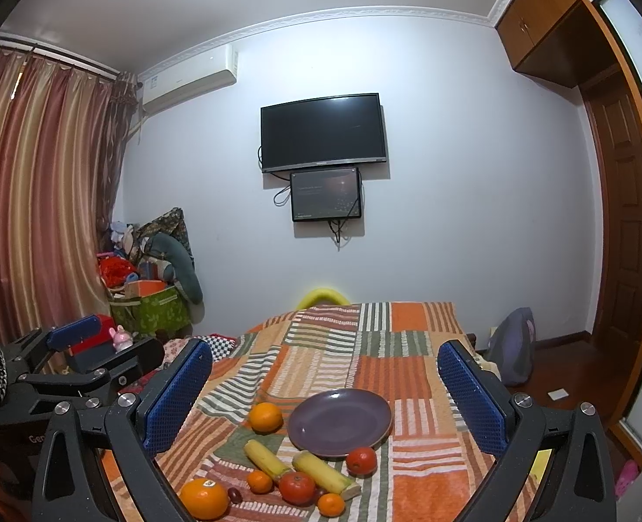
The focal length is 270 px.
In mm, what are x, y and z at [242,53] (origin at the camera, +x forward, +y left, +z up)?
(1495, 585, 1543)

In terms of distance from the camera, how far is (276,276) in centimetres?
166.3

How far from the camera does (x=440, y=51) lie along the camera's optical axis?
1.275 m

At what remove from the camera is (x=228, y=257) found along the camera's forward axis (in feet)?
5.579

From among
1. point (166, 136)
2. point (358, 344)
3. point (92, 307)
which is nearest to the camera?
point (358, 344)

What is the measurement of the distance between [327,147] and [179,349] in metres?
1.299

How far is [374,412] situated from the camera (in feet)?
1.458

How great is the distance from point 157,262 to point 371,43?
80.48 inches

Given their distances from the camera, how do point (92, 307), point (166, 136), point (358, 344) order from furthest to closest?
1. point (166, 136)
2. point (92, 307)
3. point (358, 344)

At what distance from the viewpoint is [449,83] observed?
131.1cm

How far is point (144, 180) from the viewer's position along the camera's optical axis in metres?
1.745

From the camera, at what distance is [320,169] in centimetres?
146.3

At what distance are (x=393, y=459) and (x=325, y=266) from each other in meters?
1.313

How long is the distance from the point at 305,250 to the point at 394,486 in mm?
1413

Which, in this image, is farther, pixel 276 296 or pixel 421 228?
pixel 276 296

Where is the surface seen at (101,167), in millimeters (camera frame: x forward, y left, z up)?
(1444, 1665, 719)

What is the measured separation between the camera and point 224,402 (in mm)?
510

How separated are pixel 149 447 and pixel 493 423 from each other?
0.112 meters

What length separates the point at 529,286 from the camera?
4.577 feet

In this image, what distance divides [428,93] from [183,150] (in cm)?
170.7

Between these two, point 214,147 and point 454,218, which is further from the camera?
point 214,147

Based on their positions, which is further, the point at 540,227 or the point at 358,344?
the point at 540,227

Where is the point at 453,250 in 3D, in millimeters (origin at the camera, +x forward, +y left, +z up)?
(1462, -787, 64)
